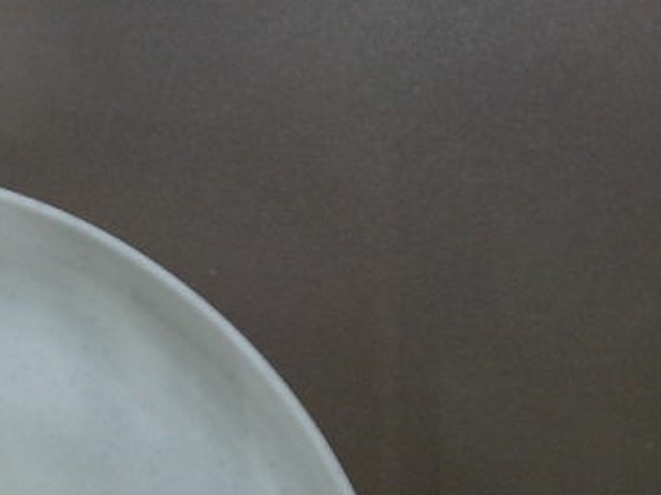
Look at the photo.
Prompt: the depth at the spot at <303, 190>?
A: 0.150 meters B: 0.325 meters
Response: A: 0.150 meters

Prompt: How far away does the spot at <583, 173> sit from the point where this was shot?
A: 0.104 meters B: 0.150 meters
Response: B: 0.150 meters

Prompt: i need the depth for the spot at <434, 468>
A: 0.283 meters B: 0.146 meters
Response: B: 0.146 meters

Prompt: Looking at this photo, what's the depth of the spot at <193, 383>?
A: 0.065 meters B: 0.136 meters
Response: B: 0.136 meters

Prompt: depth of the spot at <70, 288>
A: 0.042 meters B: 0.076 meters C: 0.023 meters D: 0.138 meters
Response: D: 0.138 meters

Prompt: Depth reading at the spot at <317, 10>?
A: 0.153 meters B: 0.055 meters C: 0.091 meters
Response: A: 0.153 meters

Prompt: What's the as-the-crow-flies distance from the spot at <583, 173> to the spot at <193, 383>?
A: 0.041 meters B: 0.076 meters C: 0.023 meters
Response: B: 0.076 meters

